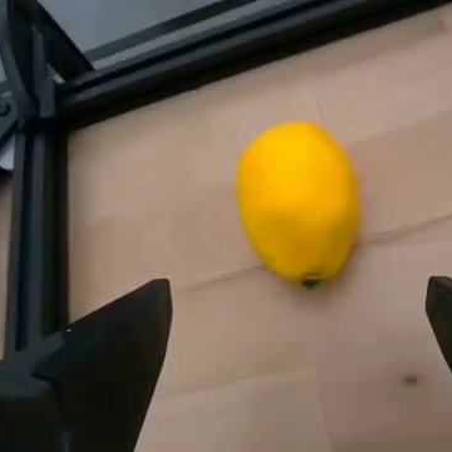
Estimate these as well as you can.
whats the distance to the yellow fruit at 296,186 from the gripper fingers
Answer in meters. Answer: 0.051 meters
